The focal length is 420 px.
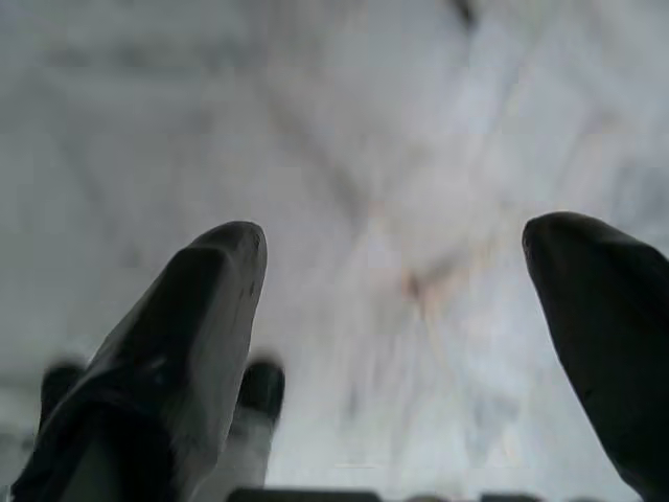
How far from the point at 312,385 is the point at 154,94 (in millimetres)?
636

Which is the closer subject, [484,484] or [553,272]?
[553,272]

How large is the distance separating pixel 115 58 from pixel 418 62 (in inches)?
23.68

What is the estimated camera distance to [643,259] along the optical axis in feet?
0.22

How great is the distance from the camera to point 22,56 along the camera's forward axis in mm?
851

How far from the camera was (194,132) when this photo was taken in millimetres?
816

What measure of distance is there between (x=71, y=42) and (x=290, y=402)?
32.42 inches

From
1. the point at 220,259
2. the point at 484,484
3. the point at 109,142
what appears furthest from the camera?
the point at 109,142

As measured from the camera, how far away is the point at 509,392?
0.66m

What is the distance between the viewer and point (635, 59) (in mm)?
800

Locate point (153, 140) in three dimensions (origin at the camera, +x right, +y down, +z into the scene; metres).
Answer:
(-0.356, -0.203, 0.825)

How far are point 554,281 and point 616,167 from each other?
0.83 metres

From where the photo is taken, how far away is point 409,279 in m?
0.67

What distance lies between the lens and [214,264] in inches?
2.79

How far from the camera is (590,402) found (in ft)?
0.25

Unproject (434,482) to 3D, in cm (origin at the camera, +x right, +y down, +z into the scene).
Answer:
(14.6, 35.3, 62.6)

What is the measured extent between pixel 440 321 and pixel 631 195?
436 mm

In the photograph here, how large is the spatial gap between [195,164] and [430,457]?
0.64m

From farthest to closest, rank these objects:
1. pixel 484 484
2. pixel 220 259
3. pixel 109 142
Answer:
pixel 109 142 > pixel 484 484 > pixel 220 259

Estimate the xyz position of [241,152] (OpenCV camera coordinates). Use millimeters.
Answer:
(-172, -170, 778)

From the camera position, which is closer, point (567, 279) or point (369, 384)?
point (567, 279)

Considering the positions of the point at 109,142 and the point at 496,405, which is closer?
the point at 496,405

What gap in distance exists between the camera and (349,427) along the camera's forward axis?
629mm
